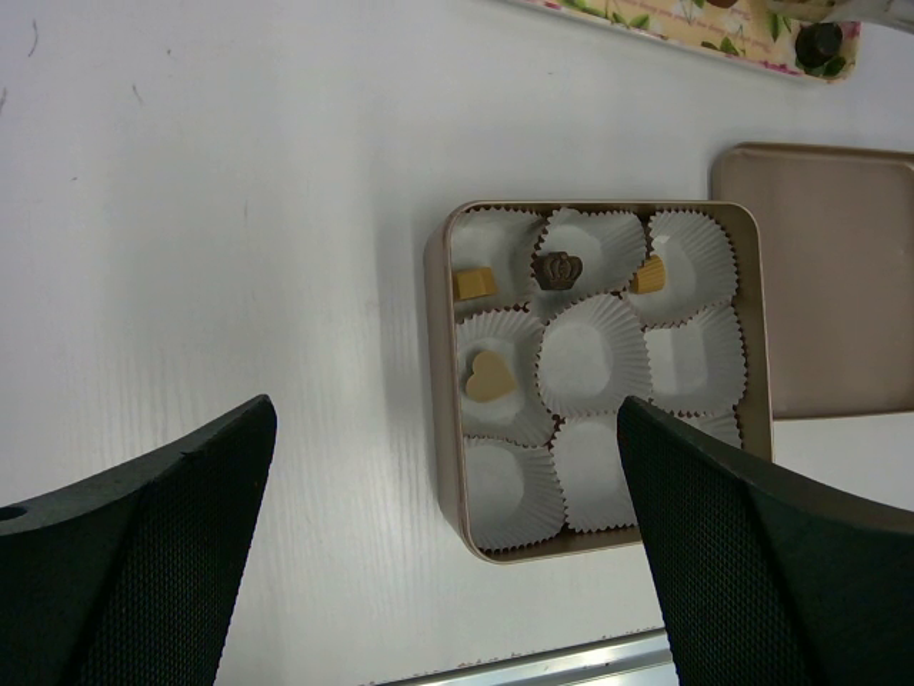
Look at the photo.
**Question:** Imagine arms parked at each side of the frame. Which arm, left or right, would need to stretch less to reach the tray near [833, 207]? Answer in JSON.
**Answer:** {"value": "right"}

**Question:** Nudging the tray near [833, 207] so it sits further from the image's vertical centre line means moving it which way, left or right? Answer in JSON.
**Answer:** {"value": "right"}

